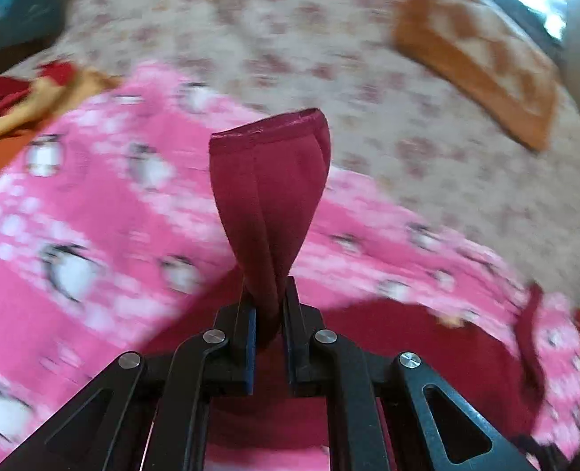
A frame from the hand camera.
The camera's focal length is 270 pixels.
> Is a floral bedsheet in the frame? (Y/N)
Y
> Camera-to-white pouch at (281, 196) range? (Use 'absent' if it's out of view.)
absent
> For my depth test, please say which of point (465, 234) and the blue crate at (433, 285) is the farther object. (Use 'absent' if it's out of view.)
absent
